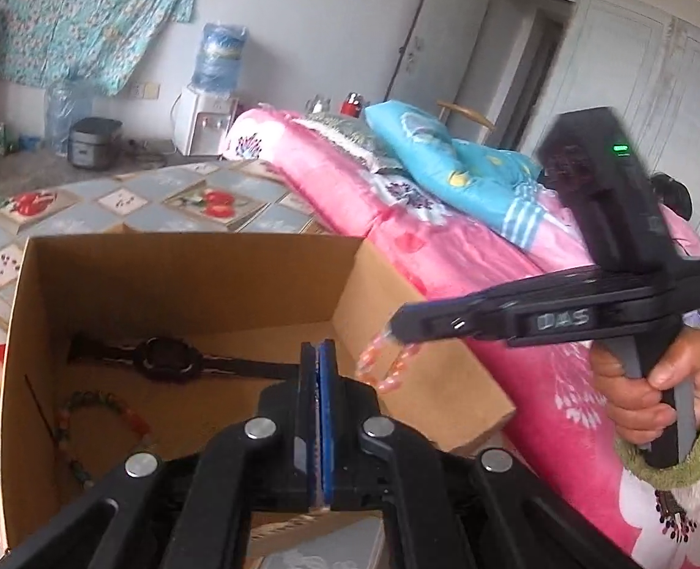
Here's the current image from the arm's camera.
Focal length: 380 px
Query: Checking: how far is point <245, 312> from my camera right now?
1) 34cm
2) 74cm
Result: 1
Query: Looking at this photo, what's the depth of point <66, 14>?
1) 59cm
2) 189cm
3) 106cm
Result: 3
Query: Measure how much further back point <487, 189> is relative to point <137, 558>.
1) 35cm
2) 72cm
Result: 2
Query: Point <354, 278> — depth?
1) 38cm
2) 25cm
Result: 1
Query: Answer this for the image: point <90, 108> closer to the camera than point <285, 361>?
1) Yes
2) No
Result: 2
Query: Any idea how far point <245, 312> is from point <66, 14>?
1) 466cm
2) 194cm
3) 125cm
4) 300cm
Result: 2
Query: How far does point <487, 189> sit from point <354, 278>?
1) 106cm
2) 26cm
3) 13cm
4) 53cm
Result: 4
